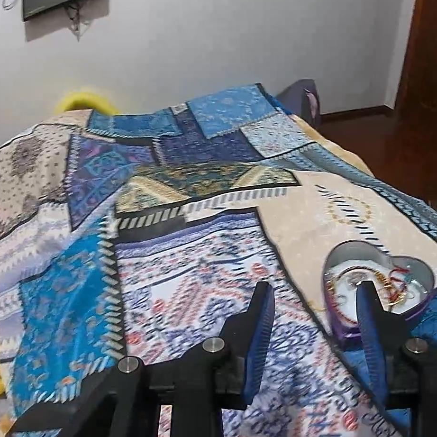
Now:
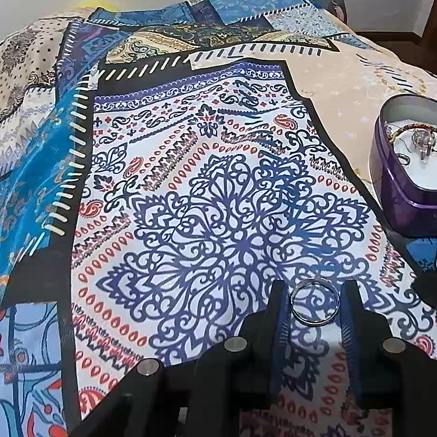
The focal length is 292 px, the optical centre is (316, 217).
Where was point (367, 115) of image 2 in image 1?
[319, 255]
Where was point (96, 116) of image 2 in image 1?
[120, 262]
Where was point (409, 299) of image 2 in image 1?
[343, 387]
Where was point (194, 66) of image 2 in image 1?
[188, 218]
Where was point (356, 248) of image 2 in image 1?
[307, 358]
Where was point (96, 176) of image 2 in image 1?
[131, 312]
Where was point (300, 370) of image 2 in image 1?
[278, 429]
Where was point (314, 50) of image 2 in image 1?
[280, 189]
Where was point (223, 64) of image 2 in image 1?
[209, 216]
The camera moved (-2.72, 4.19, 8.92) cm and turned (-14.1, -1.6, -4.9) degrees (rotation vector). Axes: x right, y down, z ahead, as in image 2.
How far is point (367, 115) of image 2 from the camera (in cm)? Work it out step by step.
In image 1: (319, 255)
Lens distortion: too large to triangulate
Depth: about 21.5 cm
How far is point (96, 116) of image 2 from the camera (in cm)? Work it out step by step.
In image 1: (120, 262)
Lens distortion: too large to triangulate
Depth: about 16.2 cm
